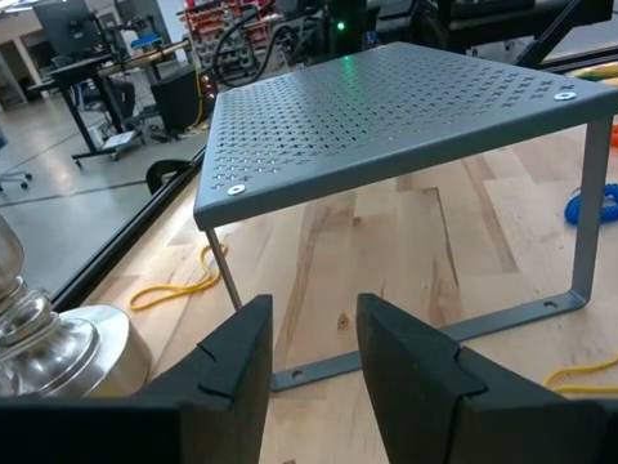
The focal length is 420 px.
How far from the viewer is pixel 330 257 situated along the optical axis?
0.384 m

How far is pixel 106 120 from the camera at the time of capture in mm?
4772

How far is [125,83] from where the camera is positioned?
4.485 m

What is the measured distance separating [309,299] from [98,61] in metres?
4.317

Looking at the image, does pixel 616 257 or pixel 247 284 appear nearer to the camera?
pixel 616 257

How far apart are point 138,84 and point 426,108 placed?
523.8 cm

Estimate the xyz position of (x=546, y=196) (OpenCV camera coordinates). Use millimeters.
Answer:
(215, -32, 392)

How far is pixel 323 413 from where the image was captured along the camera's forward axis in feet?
0.814

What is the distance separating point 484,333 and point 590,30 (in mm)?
748

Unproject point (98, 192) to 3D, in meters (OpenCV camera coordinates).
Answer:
(-1.838, -0.343, 3.503)

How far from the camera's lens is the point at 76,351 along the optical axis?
0.894 feet

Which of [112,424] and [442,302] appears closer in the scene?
[112,424]

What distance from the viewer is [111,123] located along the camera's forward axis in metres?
4.561

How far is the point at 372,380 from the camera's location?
0.095 m

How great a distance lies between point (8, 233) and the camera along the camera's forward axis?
0.799 feet

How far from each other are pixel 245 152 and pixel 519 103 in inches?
5.84

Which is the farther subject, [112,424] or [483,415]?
[483,415]
